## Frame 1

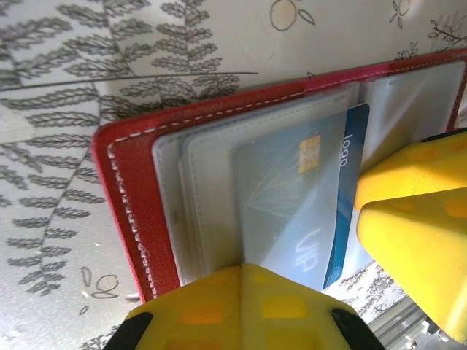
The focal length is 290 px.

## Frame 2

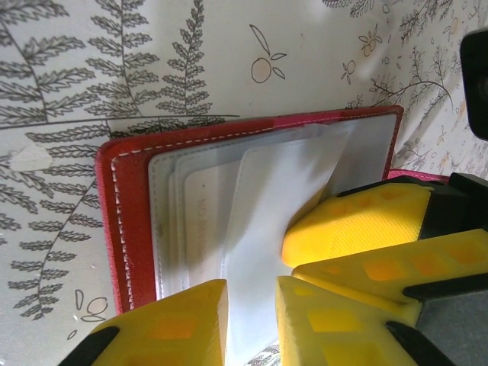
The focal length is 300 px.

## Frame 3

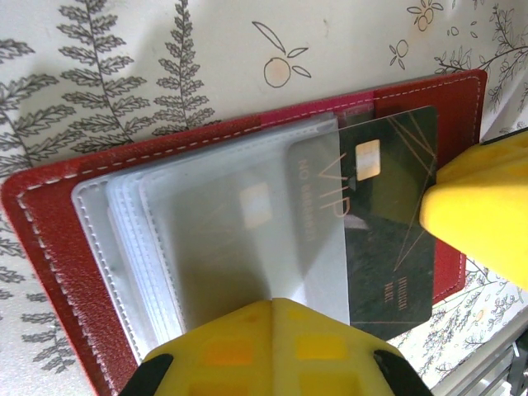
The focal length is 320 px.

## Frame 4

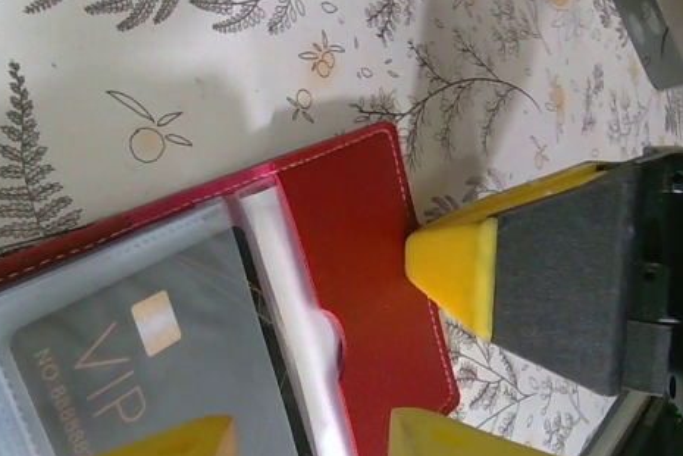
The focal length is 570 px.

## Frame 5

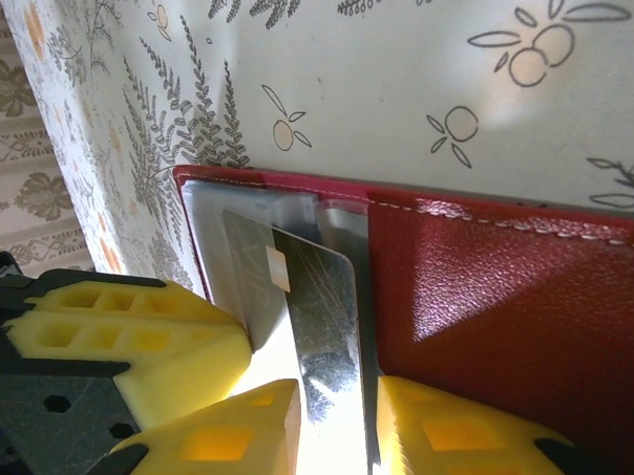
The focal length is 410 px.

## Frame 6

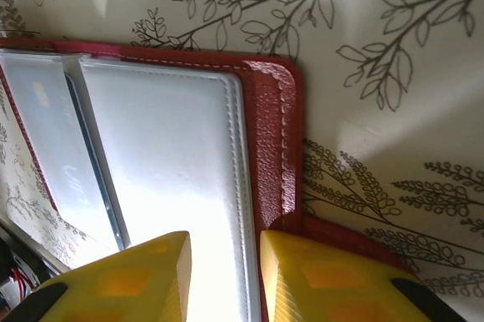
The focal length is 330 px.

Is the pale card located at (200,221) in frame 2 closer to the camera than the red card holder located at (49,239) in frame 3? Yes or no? No
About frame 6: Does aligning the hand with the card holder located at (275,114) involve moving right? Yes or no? Yes
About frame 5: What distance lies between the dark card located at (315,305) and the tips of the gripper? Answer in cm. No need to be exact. 2
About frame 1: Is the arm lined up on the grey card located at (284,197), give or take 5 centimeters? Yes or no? Yes
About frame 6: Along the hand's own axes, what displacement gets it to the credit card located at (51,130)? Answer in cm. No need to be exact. 8 left, then 1 up, then 6 forward
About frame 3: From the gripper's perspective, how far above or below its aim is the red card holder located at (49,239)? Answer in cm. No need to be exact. 3 up
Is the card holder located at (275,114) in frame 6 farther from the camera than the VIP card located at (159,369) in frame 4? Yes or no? No
